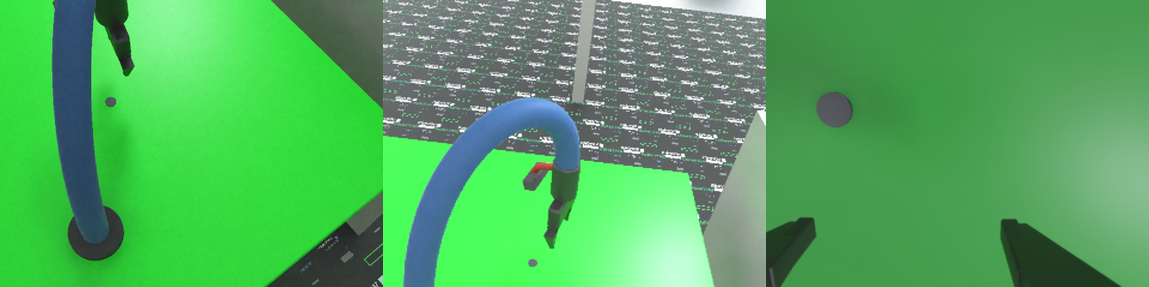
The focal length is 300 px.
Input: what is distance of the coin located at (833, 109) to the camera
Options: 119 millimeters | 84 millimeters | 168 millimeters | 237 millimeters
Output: 168 millimeters
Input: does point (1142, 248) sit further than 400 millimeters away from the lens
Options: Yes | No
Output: No
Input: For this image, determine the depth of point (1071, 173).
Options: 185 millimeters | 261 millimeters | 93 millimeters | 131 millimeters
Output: 185 millimeters
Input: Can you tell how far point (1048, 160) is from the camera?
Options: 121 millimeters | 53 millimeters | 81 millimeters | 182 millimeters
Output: 182 millimeters
